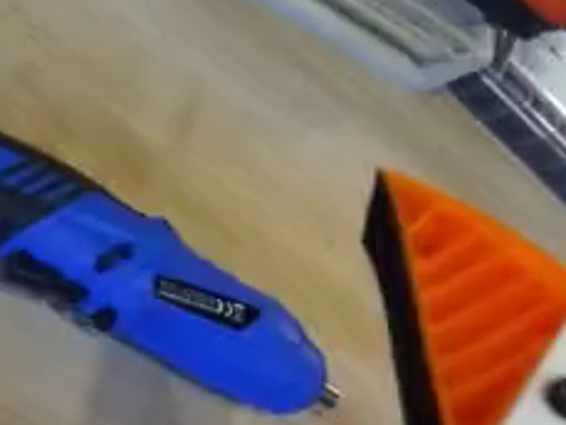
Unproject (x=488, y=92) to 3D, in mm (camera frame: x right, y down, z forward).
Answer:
(115, -69, 541)

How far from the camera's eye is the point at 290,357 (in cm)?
38.3

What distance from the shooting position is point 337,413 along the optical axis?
44.9 centimetres

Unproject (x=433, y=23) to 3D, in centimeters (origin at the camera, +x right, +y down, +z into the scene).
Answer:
(7.7, -10.0, 48.8)

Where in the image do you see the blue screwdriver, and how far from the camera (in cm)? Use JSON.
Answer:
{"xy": [122, 275], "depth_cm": 34.8}

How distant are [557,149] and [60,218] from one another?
0.326 meters

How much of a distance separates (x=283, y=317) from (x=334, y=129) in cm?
13.8

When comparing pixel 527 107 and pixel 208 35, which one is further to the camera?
pixel 527 107

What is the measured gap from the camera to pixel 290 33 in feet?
1.596

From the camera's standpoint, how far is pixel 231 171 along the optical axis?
0.442 m

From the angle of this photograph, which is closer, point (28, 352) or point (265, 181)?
point (28, 352)

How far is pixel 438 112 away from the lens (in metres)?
0.542

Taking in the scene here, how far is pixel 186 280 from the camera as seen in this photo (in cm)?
36.2

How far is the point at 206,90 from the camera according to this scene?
443 millimetres

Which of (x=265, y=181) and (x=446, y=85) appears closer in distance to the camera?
(x=265, y=181)

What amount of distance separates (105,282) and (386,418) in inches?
7.24

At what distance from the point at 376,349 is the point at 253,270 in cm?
8.1

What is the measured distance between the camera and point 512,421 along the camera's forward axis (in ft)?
0.402
